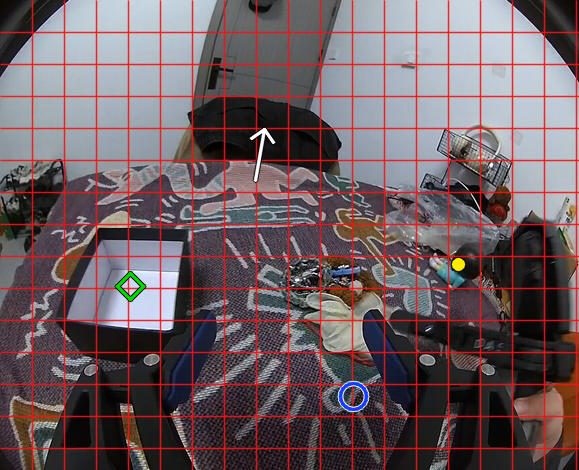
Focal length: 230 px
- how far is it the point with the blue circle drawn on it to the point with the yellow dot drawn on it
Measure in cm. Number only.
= 29.8
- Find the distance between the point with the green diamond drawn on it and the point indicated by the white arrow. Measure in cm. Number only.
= 59.2
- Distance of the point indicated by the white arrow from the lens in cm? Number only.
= 65.3
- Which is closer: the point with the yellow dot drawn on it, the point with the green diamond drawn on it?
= point with the green diamond drawn on it
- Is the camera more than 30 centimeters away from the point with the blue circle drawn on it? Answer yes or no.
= no
